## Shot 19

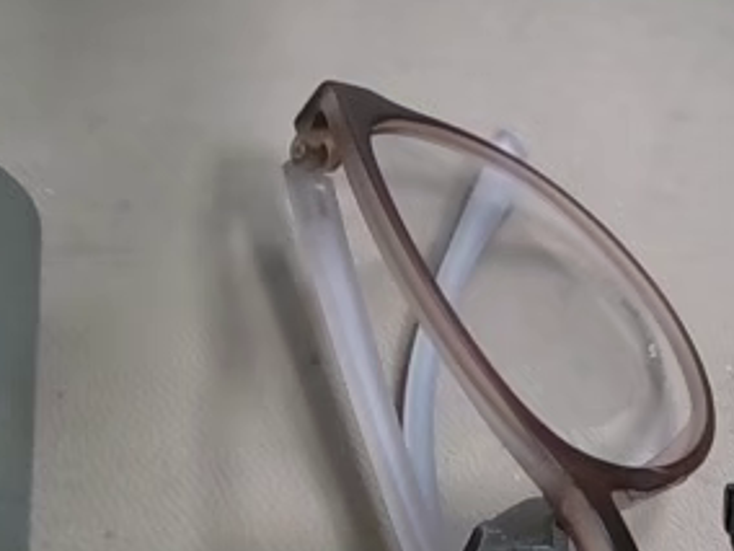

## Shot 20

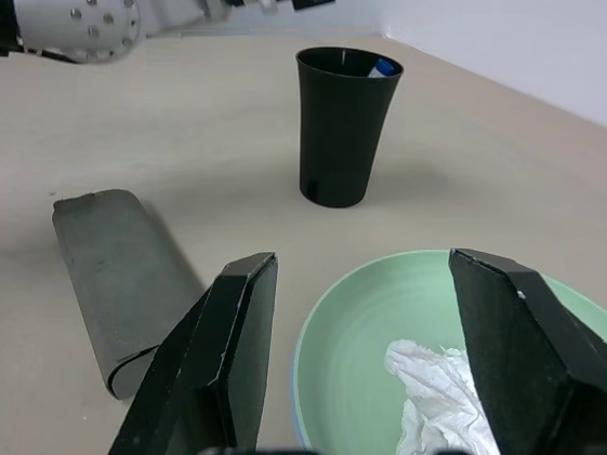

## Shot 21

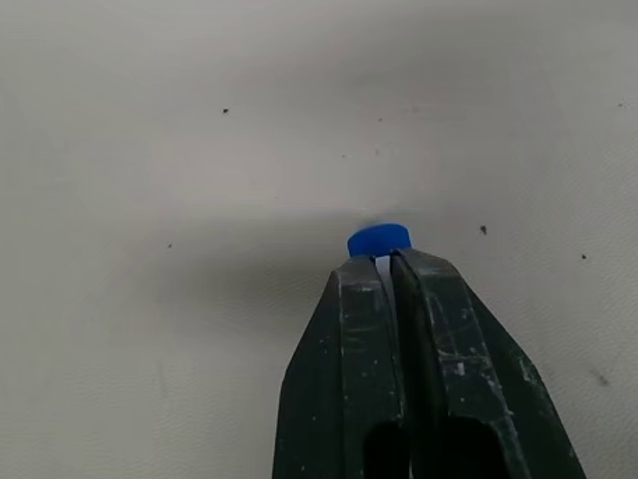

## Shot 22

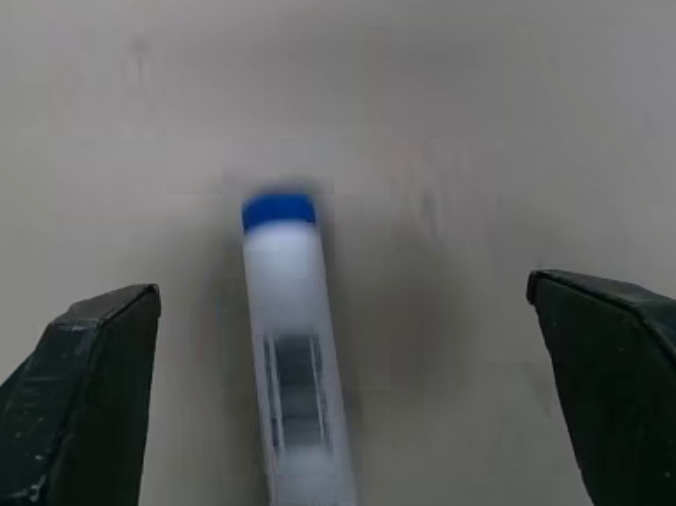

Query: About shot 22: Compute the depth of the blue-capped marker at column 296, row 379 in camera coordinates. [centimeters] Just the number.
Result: 11.7
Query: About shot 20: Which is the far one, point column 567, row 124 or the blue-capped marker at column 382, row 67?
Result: point column 567, row 124
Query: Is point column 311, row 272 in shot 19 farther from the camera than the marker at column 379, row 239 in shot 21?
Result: Yes.
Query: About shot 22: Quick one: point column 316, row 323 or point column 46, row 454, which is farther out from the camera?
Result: point column 316, row 323
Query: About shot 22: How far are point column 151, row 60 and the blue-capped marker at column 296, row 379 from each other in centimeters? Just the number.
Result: 7.7
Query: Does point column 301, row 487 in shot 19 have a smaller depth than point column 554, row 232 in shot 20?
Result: Yes.
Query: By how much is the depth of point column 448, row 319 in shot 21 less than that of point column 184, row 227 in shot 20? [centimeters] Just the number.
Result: 23.3
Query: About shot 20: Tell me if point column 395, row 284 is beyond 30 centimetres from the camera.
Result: No.
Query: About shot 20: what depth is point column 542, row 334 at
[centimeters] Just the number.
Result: 6.4
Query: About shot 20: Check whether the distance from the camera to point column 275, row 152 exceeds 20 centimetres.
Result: Yes.
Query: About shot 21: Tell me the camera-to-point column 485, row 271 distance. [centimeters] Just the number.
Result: 11.2
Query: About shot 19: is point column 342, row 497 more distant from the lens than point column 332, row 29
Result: No.
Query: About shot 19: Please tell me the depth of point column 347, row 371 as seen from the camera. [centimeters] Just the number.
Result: 12.1
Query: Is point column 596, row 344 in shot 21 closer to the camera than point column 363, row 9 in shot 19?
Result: Yes.
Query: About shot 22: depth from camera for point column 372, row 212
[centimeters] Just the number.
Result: 13.7
